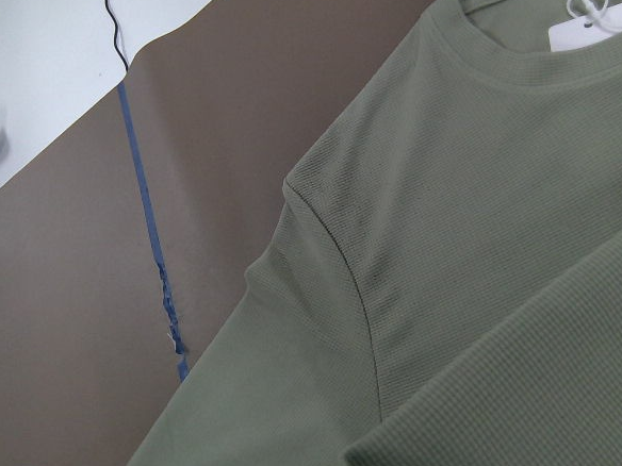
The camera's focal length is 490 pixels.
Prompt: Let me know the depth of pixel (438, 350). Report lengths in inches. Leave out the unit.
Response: 11.3

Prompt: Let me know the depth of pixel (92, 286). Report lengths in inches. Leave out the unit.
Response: 18.1

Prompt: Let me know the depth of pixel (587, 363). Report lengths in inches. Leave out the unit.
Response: 6.9

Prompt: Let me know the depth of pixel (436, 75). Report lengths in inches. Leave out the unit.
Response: 12.4

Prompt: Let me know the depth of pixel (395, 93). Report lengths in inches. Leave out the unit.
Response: 13.0

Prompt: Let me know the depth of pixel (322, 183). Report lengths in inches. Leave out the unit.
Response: 13.7

